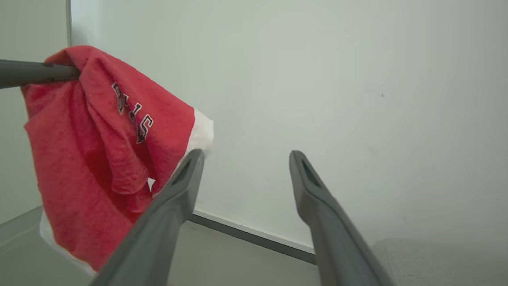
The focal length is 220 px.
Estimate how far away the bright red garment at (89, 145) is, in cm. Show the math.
Real span ≈ 13.1 cm
Edge pixels: (42, 198), (149, 79)
Apparent span = √((149 − 42)² + (198 − 79)²) = 160 px
Depth = focal length × real span / apparent span = 220 × 13.1 / 160 = 18.0 cm
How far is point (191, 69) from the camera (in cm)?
74.9
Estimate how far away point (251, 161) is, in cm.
75.0
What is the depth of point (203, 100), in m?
0.760
